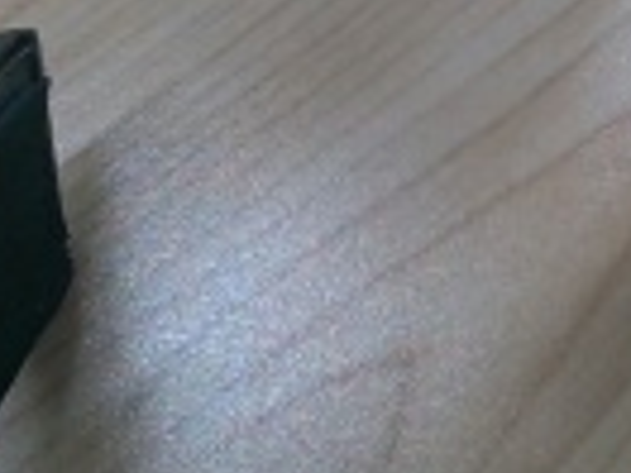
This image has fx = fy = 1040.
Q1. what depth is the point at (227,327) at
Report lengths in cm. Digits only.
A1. 10.2

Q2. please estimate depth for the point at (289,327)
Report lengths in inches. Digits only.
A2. 4.0

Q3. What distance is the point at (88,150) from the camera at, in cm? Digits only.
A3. 10.8

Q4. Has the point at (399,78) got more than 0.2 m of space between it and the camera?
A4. No.

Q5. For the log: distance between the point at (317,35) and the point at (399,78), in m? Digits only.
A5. 0.010

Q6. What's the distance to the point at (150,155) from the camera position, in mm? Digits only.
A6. 108

